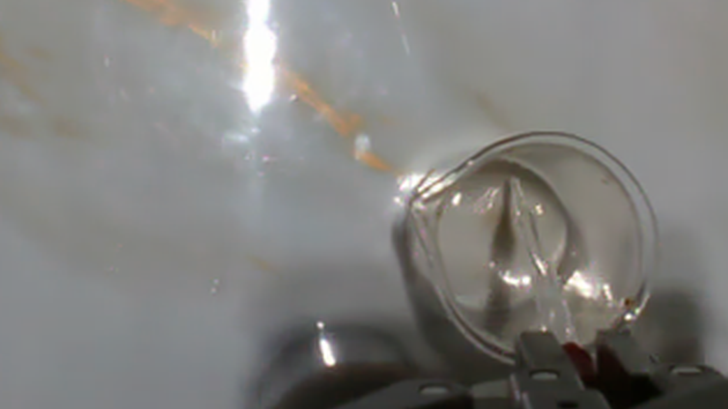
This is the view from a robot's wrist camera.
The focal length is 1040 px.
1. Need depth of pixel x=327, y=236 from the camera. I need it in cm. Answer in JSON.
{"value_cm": 32.5}
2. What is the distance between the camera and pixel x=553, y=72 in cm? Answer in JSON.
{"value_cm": 33.0}
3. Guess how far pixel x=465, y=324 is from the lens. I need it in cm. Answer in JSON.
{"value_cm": 32.8}
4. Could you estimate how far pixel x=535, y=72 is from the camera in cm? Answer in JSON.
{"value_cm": 32.9}
